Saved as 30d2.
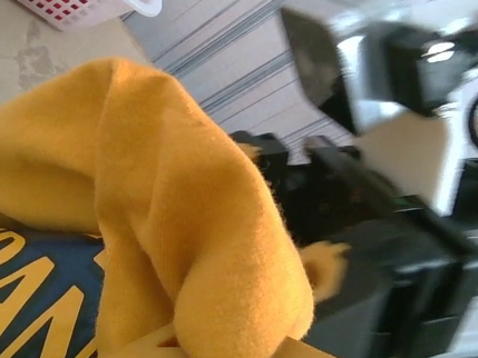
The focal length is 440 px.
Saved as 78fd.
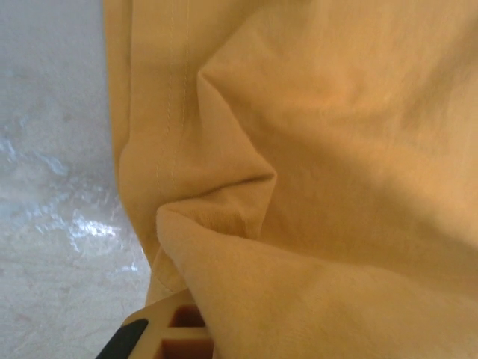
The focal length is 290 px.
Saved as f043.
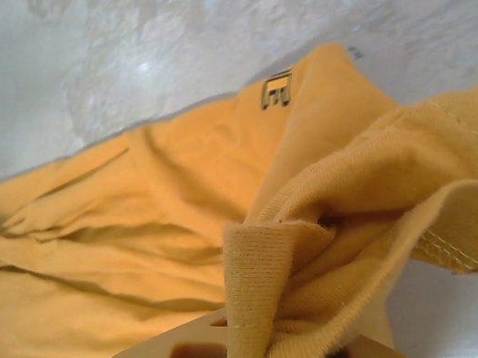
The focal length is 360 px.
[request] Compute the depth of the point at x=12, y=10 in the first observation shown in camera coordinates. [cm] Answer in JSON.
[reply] {"answer_cm": 40.4}
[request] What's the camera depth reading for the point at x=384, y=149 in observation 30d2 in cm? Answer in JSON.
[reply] {"answer_cm": 16.9}
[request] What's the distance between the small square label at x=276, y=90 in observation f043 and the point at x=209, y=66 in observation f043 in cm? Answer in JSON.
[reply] {"answer_cm": 7.7}
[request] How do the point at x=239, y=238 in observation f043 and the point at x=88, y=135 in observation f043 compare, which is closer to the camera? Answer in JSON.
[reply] {"answer": "point at x=239, y=238 in observation f043"}
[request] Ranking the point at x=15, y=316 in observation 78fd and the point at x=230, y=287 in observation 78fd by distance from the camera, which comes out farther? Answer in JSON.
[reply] {"answer": "point at x=15, y=316 in observation 78fd"}
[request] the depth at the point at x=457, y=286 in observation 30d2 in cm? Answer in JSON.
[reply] {"answer_cm": 13.2}
